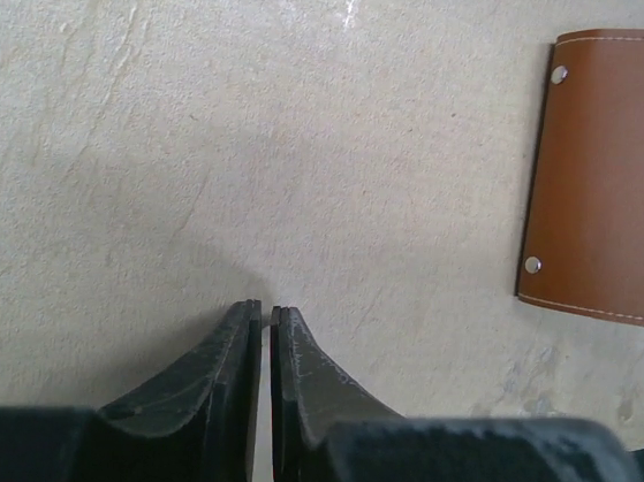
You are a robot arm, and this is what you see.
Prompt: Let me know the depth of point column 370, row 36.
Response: About 159 millimeters

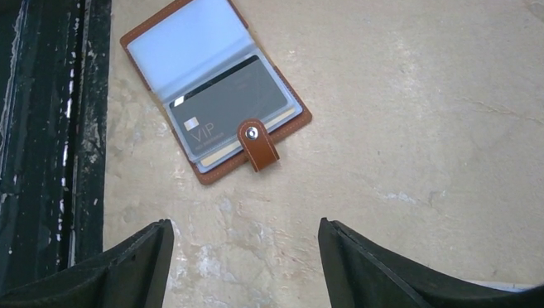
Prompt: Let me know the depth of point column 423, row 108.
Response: About 283 millimeters

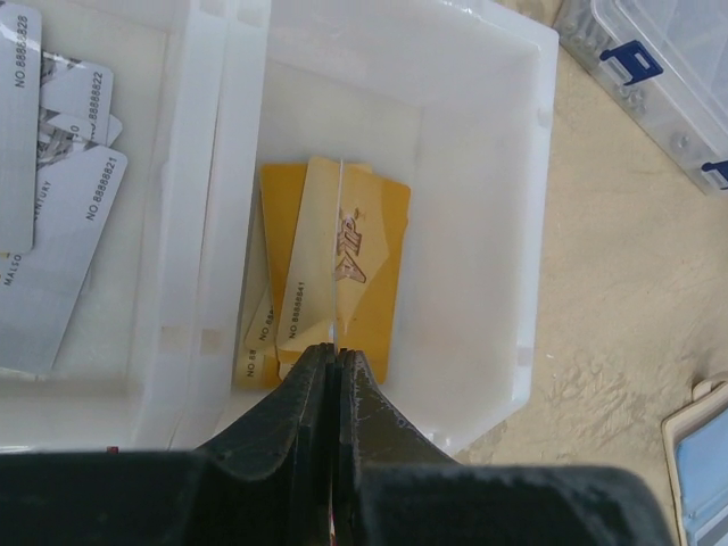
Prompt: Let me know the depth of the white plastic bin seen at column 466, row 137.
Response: About 209 millimeters

